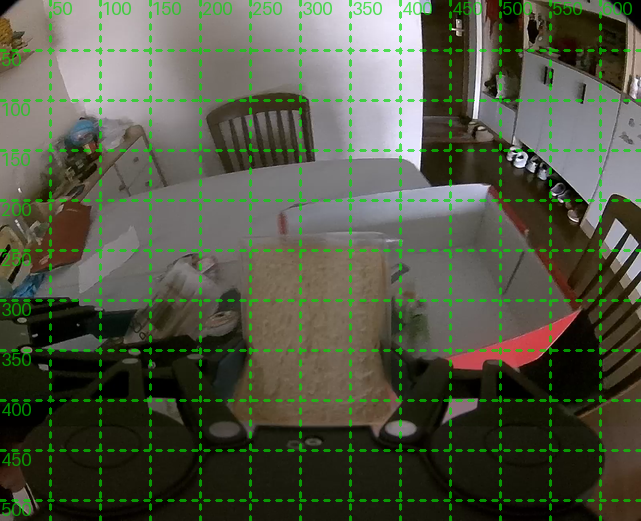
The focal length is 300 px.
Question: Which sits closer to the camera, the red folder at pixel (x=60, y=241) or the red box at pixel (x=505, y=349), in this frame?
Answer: red box

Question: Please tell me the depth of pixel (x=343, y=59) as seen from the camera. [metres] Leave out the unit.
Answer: 0.97

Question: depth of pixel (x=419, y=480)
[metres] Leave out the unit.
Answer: 0.04

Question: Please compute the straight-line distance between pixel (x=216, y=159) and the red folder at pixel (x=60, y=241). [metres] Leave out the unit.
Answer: 0.89

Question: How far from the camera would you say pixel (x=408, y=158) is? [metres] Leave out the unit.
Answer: 1.32

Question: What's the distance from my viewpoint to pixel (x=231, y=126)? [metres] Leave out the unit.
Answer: 1.14

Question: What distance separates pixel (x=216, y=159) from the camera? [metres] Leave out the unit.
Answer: 1.28

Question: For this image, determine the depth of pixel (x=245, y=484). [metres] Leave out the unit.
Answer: 0.04

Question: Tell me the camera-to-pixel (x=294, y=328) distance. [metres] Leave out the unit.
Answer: 0.13

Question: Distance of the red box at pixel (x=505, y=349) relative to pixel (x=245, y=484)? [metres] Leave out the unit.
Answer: 0.24

